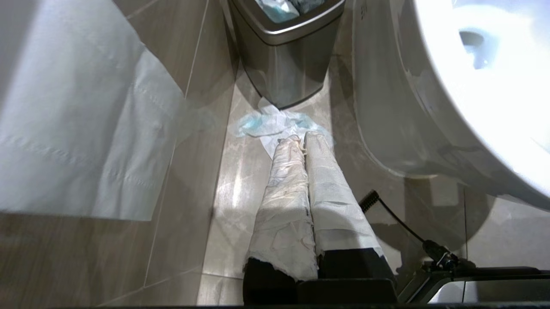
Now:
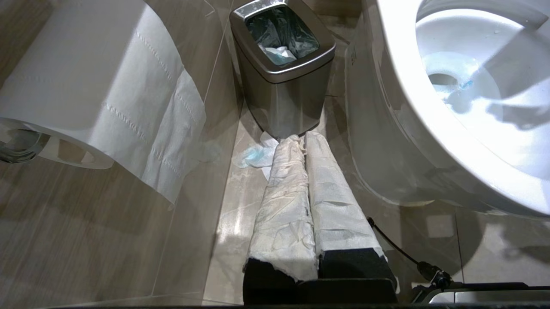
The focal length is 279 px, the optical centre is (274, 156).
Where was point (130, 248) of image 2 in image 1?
[111, 249]
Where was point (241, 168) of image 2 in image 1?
[238, 137]
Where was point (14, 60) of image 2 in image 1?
out of view
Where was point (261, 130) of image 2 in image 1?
[259, 95]
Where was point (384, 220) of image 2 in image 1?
[389, 193]
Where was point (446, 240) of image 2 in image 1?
[452, 214]
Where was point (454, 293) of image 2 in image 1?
[464, 283]
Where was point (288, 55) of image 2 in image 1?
[289, 8]
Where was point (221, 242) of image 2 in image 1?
[218, 216]
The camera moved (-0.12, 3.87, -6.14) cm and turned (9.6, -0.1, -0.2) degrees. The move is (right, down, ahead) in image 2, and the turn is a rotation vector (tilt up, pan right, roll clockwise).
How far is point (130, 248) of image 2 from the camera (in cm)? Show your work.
Match in image 1: (111, 249)
Lens distortion: small
Corrected for the turn = (111, 249) rotated by (-9.6, 0.1, 0.2) degrees = (99, 304)
Parallax in y = 304 - 248 = 56 px
Pixels from centre = 304 - 156 = 148 px
Depth = (focal length * move down - pixels from centre * move ahead) / parallax = (279 * 3.87 - 148 * (-6.14)) / 56 = (1079.73 - (-908.72)) / 56 = 1988.45 / 56 = 35.5 cm
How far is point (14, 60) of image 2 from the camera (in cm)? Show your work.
Match in image 1: out of view, so can't triangulate
Depth ≈ 19.5 cm
